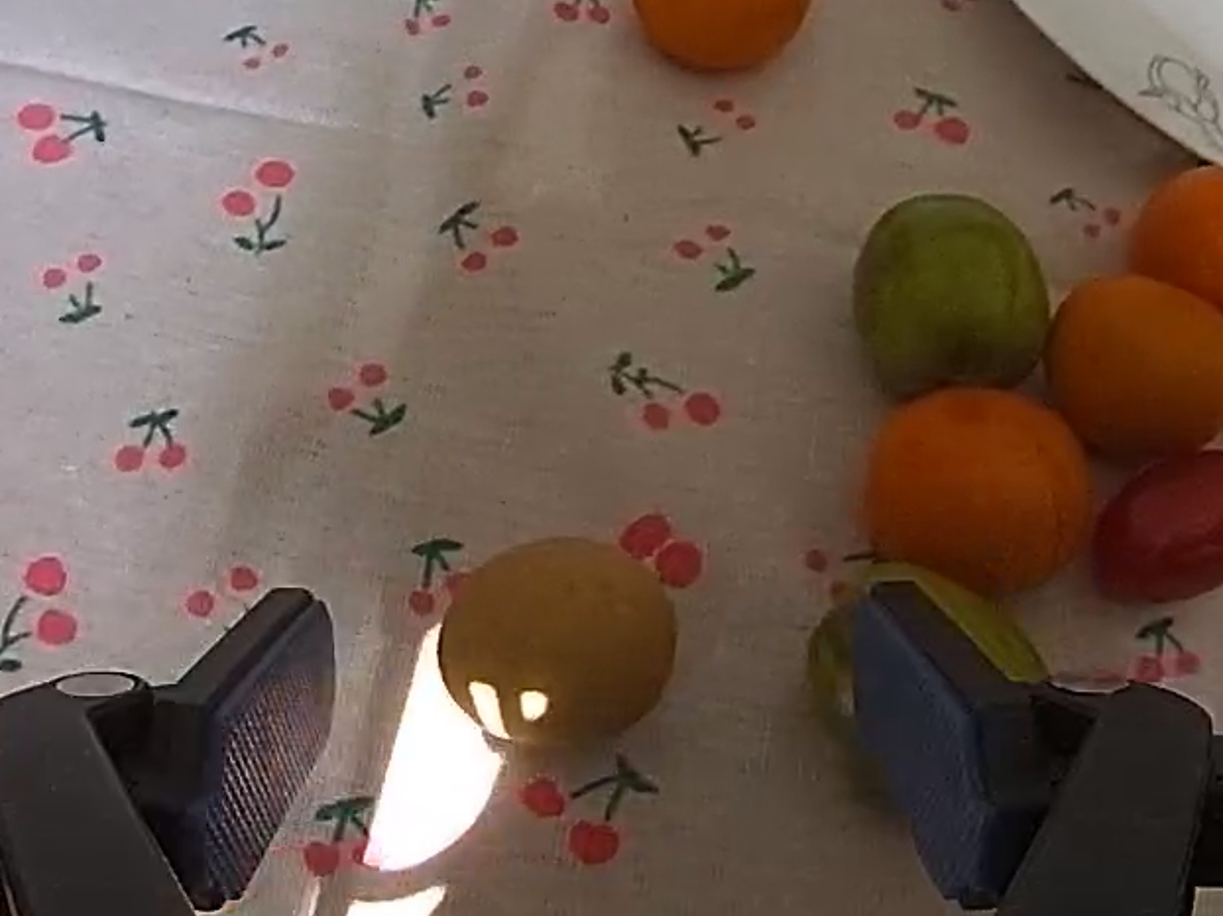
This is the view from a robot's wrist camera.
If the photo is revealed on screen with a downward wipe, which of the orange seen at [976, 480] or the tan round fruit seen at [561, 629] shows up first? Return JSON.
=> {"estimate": "the orange"}
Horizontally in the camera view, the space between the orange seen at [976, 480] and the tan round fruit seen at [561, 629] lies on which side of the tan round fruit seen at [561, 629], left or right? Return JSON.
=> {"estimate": "right"}
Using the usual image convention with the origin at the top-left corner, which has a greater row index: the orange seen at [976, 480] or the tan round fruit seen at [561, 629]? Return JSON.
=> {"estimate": "the tan round fruit"}
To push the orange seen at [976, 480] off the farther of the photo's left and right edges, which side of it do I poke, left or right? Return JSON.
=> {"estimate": "right"}
